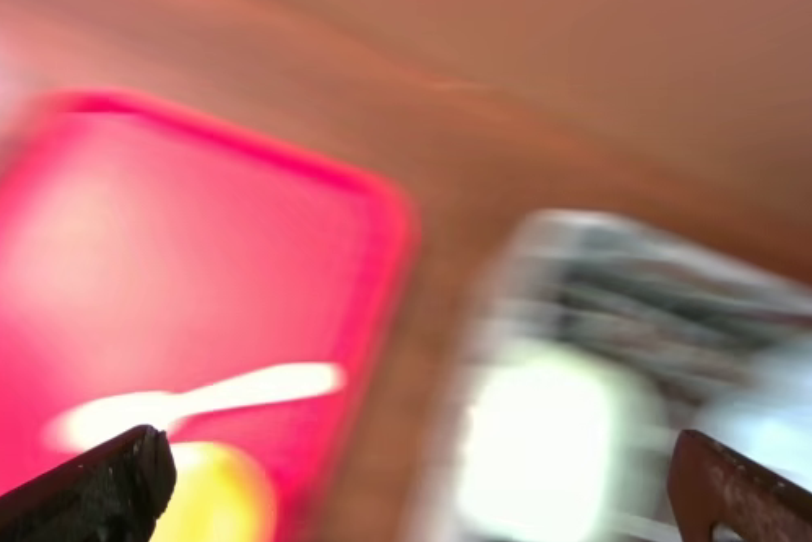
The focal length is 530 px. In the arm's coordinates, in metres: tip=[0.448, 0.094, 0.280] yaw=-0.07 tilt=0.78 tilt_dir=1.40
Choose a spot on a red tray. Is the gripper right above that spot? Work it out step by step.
Red tray: at (184, 259)
Going straight down, the gripper lands at: (375, 453)
Gap right in the picture ≈ -0.149 m
Gap up in the picture ≈ 0.137 m
Picture right, in the arm's axes = (cos(yaw), sin(yaw)) = (cos(-0.07), sin(-0.07)) = (0.998, -0.070)
Picture up, in the arm's axes = (-sin(yaw), cos(yaw)) = (0.070, 0.998)
Move = gap right × picture right + gap up × picture up = -0.149 × (0.998, -0.070) + 0.137 × (0.070, 0.998) = (-0.139, 0.147) m
New position = tip + move = (0.448, 0.094) + (-0.139, 0.147) = (0.309, 0.241) m
Length of the move = √((-0.139)² + 0.147²) = 0.202 m
Lined up (within 0.02 m)? 0.202 ≥ 0.02, so no
